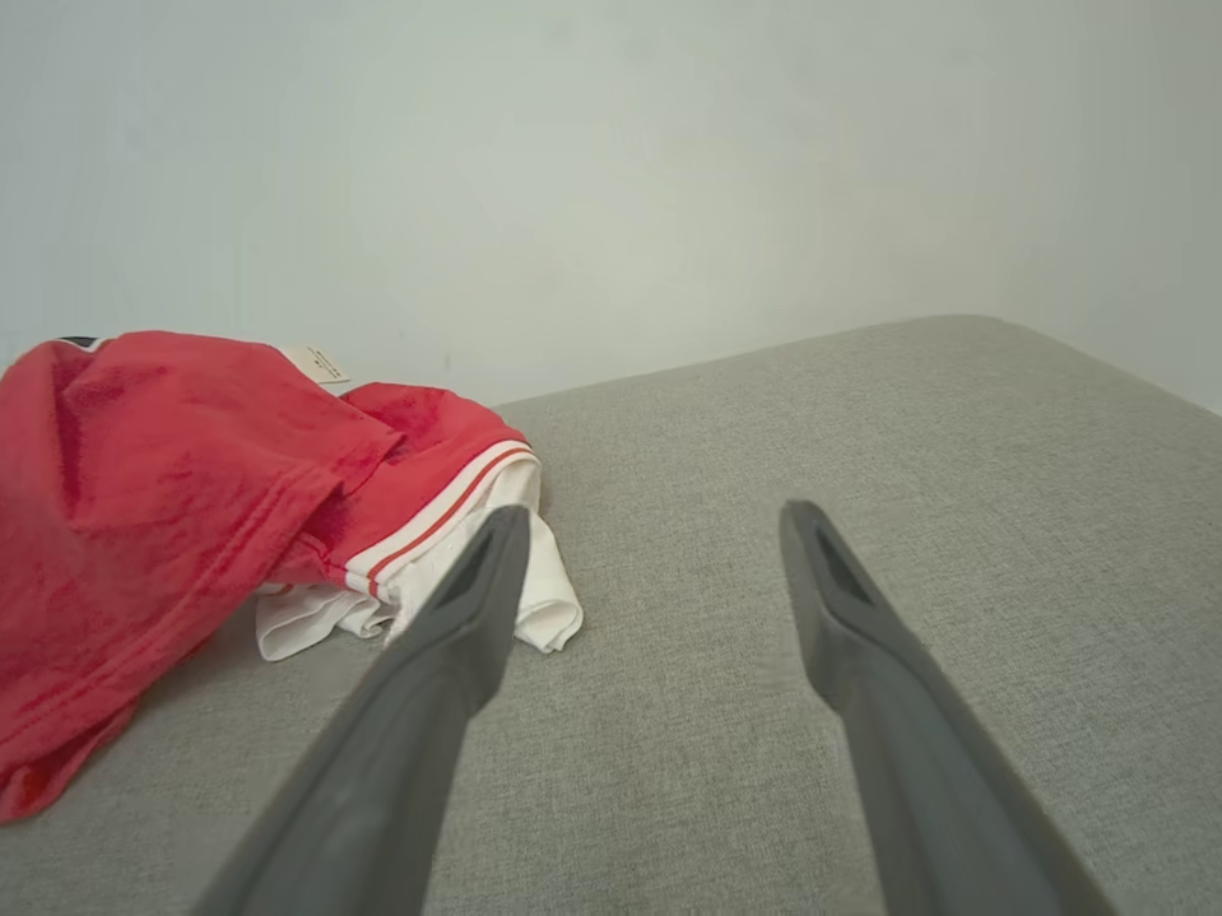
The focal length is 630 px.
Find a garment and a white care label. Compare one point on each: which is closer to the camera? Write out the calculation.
Garment: at (170, 480), depth ≈ 22.6 cm
White care label: at (311, 370), depth ≈ 32.6 cm
Comparison: 22.6 < 32.6
Closer: garment
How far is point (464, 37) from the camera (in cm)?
51.1
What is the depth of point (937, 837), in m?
0.061
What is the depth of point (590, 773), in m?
0.203
